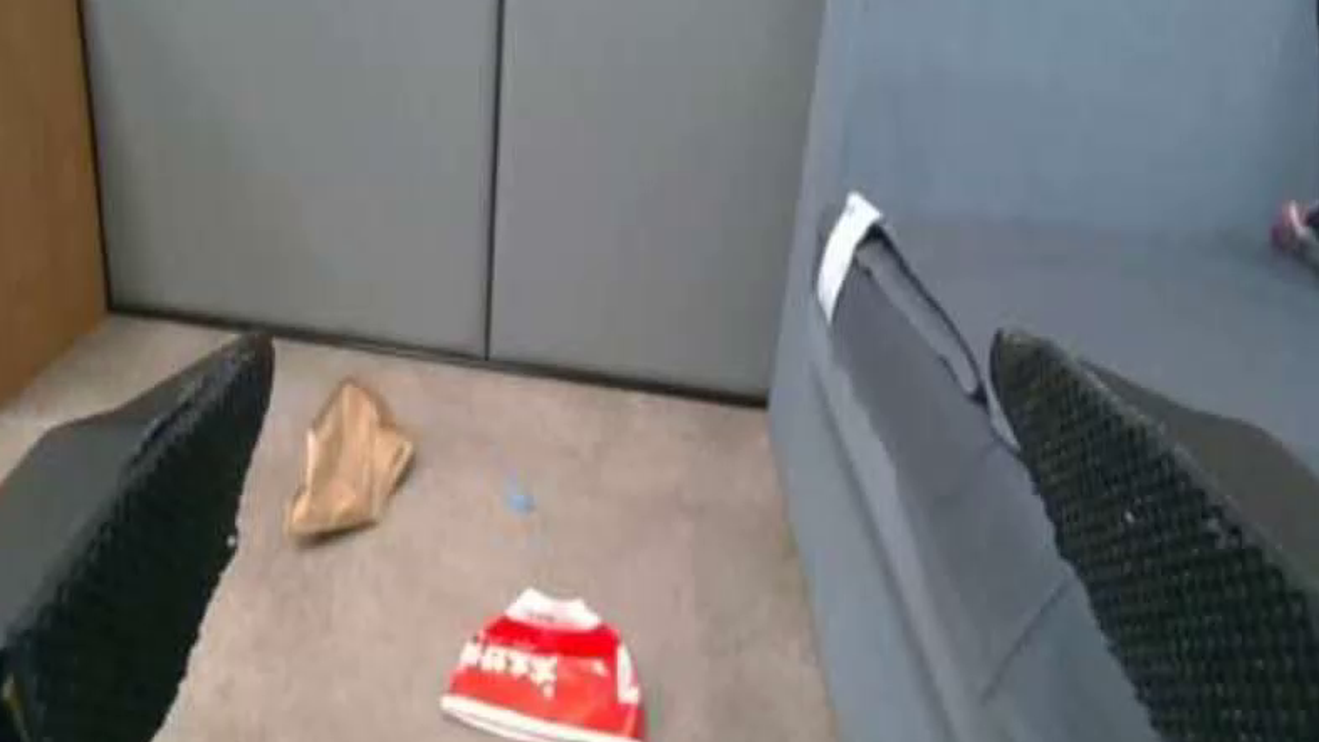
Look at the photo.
real length of the tan paper bag?
1. 4 in
2. 7 in
2. 7 in
Ignore everything else; how wide is the tan paper bag?
1. 3 in
2. 4 in
3. 2 in
2. 4 in
Now find how far the tan paper bag is from the red-and-white packet.
1. 13 in
2. 25 in
1. 13 in
